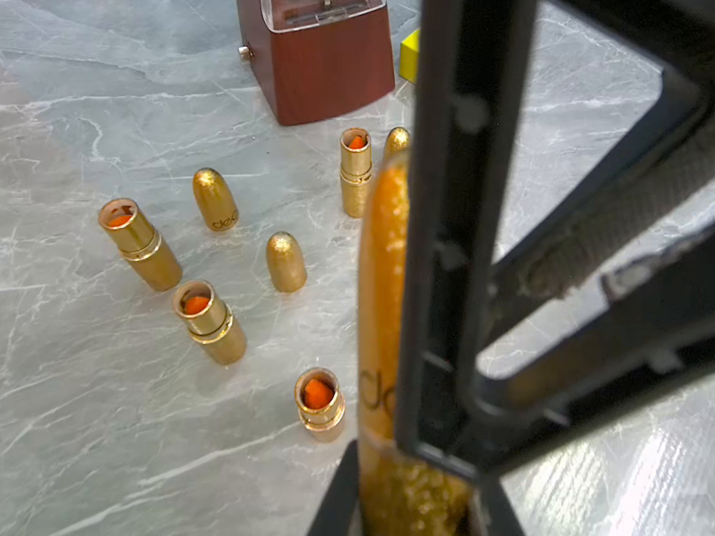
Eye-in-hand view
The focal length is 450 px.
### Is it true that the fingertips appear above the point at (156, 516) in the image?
Yes.

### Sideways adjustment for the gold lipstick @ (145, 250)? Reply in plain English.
13 centimetres to the left to line up with the gold lipstick @ (145, 250).

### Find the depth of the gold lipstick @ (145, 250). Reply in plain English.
22 centimetres.

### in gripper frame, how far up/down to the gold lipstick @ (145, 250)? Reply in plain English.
In the end effector's frame, the vertical correction needed to align with the gold lipstick @ (145, 250) is 3 centimetres down.

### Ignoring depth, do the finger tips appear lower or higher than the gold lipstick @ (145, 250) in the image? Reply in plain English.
In the image, the finger tips appear lower than the gold lipstick @ (145, 250).

